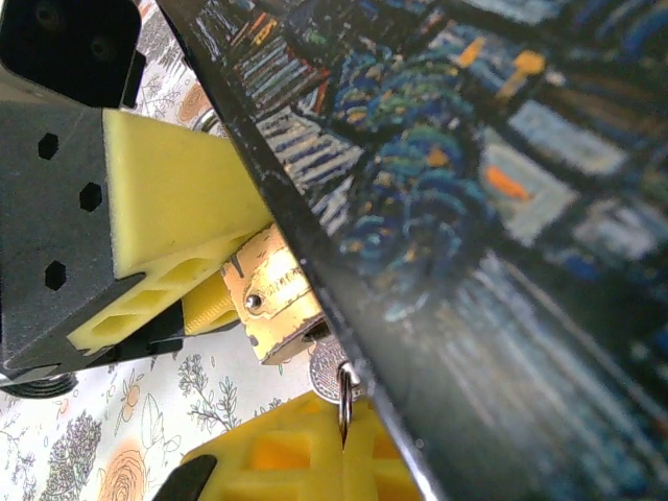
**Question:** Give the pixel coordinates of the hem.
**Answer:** Hem not found

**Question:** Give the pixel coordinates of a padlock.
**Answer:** x=277, y=303

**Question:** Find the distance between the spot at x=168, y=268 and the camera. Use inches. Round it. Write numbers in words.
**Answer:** Three inches

